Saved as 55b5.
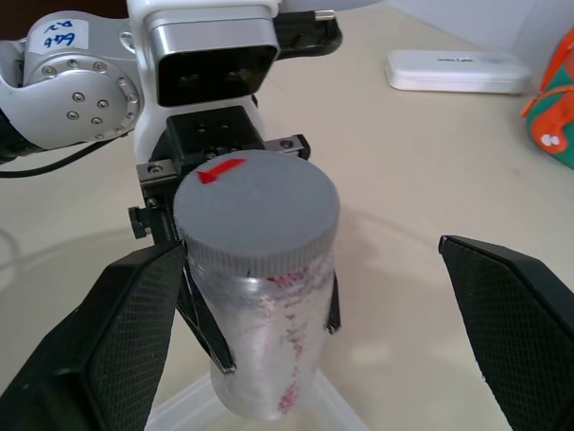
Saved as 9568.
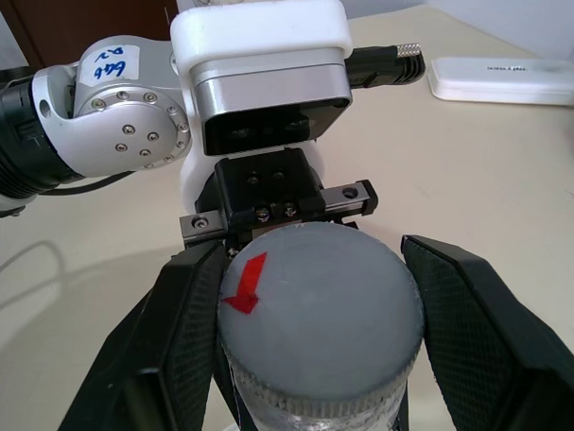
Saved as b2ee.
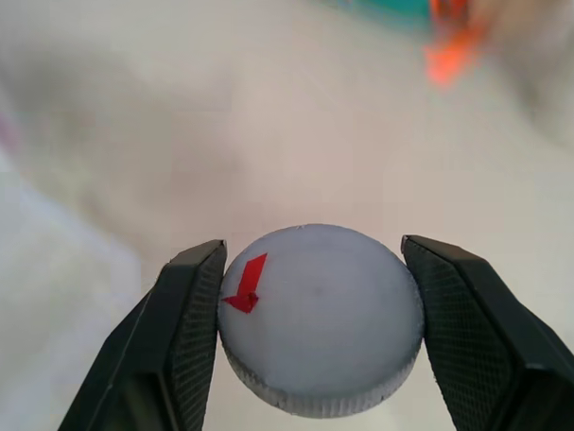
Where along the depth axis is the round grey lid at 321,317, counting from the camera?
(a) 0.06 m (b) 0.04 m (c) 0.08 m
c
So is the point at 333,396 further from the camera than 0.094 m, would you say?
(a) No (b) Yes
a
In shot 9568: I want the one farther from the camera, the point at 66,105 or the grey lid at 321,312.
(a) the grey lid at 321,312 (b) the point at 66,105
b
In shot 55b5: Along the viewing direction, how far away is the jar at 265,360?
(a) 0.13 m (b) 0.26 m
a
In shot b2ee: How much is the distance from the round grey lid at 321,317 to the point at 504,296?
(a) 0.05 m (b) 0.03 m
b
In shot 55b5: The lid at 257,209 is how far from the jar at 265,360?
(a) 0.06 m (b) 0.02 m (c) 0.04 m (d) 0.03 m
a
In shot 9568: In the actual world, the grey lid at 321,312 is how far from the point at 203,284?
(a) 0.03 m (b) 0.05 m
a
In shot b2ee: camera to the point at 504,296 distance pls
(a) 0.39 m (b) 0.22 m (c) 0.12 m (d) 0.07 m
d
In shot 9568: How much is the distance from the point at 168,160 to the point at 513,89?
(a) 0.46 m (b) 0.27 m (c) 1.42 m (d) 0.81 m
a
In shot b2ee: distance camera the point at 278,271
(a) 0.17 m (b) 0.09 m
b
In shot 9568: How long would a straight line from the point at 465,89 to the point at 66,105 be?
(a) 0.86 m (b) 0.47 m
b
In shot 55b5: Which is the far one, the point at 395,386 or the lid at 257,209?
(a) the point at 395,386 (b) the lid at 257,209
a
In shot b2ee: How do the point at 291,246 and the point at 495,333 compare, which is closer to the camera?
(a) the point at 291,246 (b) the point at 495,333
b
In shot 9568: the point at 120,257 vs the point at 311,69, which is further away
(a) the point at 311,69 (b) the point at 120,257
b
